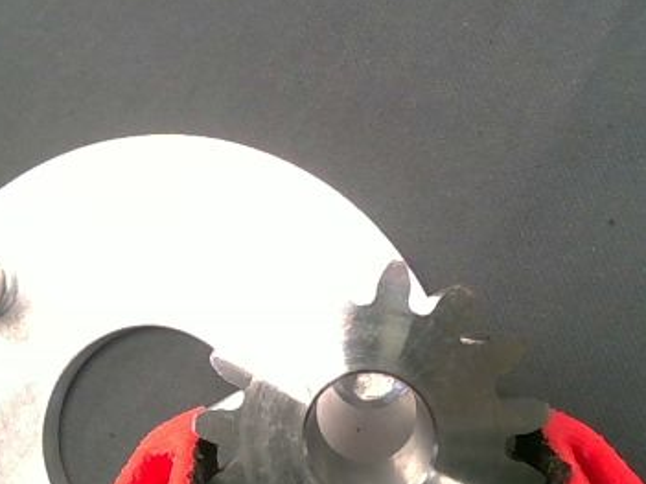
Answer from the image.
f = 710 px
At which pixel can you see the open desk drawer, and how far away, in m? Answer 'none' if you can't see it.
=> none
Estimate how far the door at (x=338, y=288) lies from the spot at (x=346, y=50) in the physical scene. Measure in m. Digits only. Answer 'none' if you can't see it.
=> none
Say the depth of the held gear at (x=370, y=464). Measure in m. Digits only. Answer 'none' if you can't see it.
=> 0.086
